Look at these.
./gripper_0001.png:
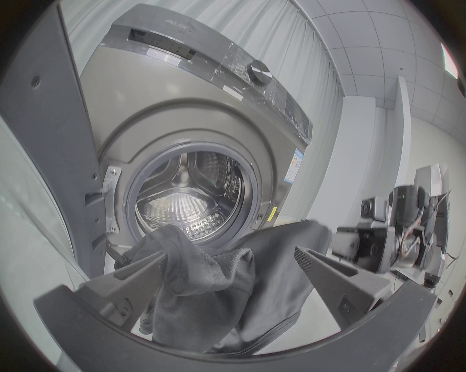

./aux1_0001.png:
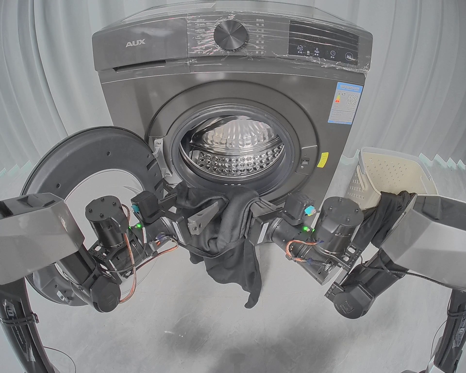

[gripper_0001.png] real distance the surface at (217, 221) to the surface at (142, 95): 43.7 cm
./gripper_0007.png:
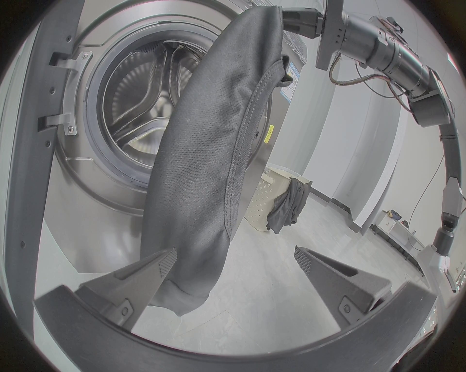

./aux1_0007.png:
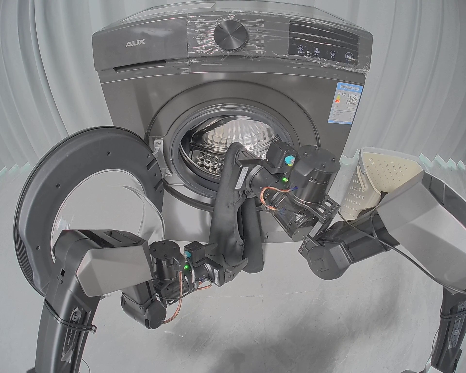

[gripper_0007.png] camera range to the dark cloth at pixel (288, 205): 56.2 cm
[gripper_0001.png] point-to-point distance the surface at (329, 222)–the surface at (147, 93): 272.4 cm
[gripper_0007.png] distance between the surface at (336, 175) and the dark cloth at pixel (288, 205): 207.0 cm
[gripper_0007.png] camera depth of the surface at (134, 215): 21.8 cm
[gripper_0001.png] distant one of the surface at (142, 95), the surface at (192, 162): The surface at (192, 162)
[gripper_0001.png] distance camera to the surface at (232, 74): 18.7 cm
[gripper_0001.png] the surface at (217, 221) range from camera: 47.2 cm
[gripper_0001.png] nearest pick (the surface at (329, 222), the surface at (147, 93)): The surface at (147, 93)
